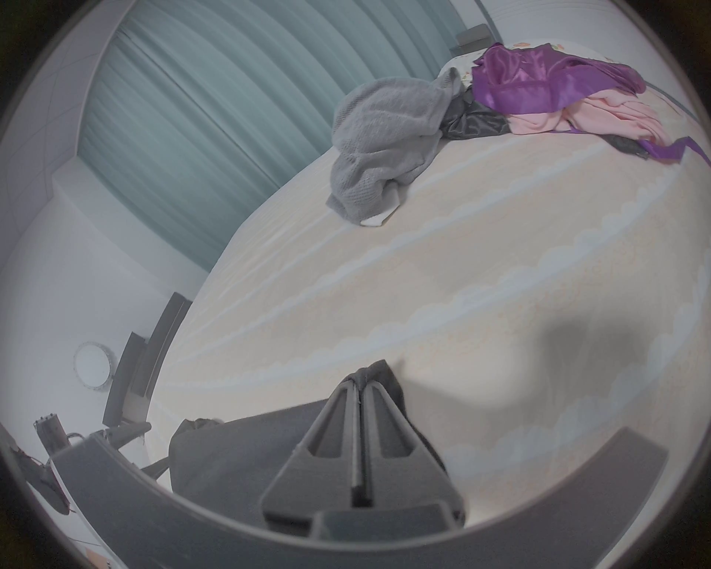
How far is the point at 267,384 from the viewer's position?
15.6 centimetres

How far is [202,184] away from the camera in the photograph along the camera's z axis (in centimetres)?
125.3

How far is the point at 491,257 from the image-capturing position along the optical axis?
104mm

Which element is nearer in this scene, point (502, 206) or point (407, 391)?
point (407, 391)

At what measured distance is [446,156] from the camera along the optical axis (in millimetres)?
200

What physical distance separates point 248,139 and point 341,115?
1353 mm

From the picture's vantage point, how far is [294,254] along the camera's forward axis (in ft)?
0.913

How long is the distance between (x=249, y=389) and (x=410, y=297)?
0.182 metres

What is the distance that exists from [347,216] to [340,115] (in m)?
0.164

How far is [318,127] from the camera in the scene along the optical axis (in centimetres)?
102.3

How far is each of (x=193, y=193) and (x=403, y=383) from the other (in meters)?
2.097

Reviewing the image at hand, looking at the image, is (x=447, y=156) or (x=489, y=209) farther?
(x=447, y=156)

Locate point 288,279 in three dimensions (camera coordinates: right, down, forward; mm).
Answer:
(-87, -7, 244)

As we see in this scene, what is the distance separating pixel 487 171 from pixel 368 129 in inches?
5.24

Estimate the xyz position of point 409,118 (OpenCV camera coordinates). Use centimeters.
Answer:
(6.6, -20.2, 18.4)

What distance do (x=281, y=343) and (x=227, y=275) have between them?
476 mm

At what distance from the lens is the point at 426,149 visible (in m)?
0.209

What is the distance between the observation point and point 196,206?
55.60 inches

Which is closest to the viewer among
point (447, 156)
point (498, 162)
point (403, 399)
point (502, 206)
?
point (403, 399)

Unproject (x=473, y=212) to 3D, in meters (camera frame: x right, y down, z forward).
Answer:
(0.093, -0.057, 0.131)

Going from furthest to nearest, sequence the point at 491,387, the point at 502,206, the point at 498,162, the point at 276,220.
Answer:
the point at 276,220 > the point at 498,162 > the point at 502,206 > the point at 491,387

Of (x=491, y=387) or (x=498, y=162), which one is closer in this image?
(x=491, y=387)

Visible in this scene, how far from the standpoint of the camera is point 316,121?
991 mm
